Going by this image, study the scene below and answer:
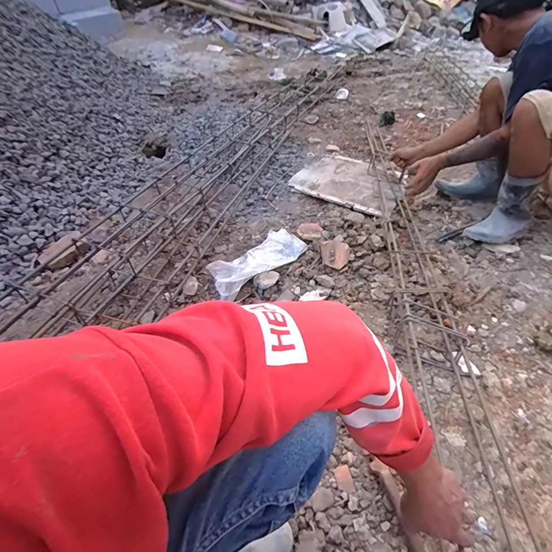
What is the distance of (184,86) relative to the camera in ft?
7.34

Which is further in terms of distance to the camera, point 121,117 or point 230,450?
point 121,117

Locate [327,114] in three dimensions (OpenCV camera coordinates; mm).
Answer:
(295, -932, 1893)

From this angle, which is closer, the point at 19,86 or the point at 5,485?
the point at 5,485

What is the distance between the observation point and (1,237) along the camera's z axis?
1085 mm

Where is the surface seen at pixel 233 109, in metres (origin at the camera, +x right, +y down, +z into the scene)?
(-0.233, -0.910, 1.797)

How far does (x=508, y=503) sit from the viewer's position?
600 mm

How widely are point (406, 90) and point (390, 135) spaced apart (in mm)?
690

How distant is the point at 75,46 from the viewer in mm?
1950

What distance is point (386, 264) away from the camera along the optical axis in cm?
105.4

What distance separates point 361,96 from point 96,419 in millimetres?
2349

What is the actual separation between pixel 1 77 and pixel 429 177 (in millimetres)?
1806

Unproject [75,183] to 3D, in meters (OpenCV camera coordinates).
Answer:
(-0.821, -0.380, 1.343)

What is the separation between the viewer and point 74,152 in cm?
141.1

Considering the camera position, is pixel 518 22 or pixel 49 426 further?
pixel 518 22

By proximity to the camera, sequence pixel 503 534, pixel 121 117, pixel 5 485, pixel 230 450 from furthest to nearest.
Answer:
1. pixel 121 117
2. pixel 503 534
3. pixel 230 450
4. pixel 5 485

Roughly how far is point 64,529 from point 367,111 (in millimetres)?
2187

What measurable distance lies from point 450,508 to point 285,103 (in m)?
1.99

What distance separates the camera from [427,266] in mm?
1011

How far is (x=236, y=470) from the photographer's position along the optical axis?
24.5 cm

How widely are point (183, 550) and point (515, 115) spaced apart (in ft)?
3.79

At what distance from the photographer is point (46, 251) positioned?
43.51 inches

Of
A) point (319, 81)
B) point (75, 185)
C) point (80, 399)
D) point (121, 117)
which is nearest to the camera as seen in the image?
point (80, 399)
